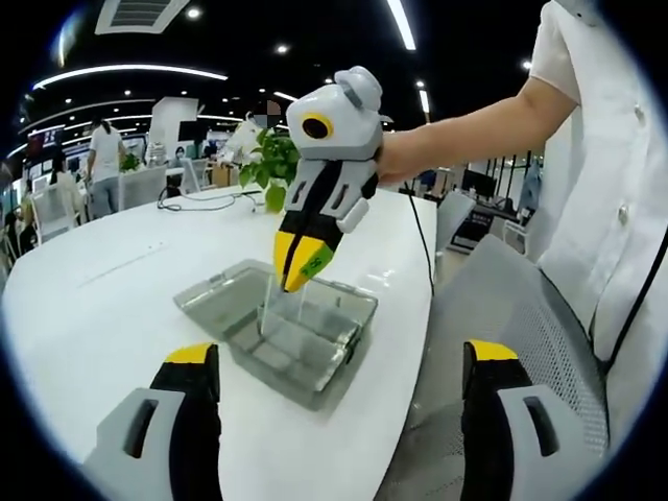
Query: Say the depth of point [372, 173].
Result: 0.182 m
Query: whether point [256, 350] is farther from the viewer than point [291, 431]
Return a boolean.
Result: true
Query: What is the distance between the camera and point [366, 89]?
Result: 0.141 m
